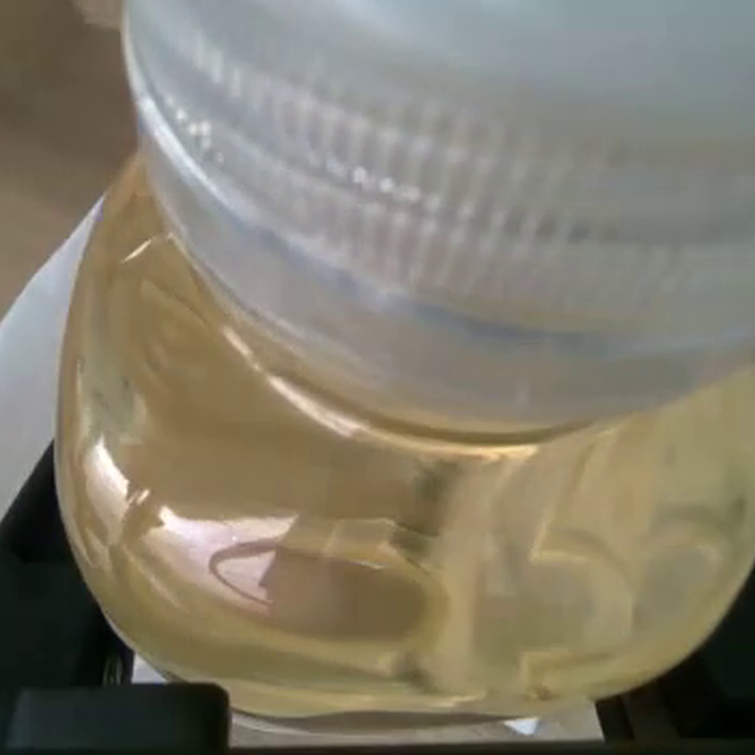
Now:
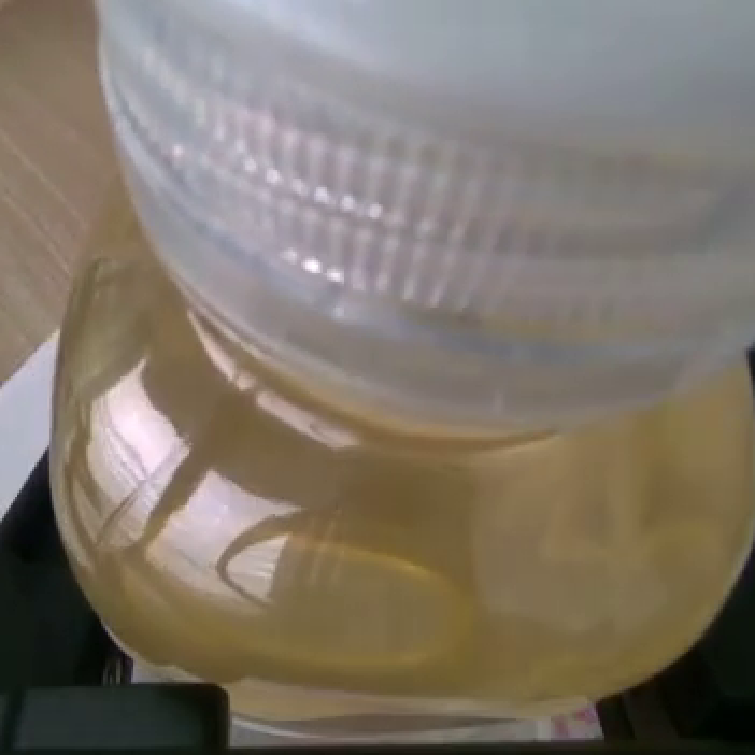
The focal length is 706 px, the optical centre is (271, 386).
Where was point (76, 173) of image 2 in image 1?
out of view
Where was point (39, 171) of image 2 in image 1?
out of view
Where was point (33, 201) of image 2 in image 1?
out of view
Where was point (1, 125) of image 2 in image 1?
out of view
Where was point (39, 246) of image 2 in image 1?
out of view
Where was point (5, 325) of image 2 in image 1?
out of view
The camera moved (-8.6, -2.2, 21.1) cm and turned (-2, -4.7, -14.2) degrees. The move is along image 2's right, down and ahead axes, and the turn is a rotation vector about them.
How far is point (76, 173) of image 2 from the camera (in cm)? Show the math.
In image 1: out of view, so can't triangulate
Depth by eye ≈ 36.9 cm
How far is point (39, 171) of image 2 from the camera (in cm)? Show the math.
In image 1: out of view, so can't triangulate
Depth by eye ≈ 37.6 cm
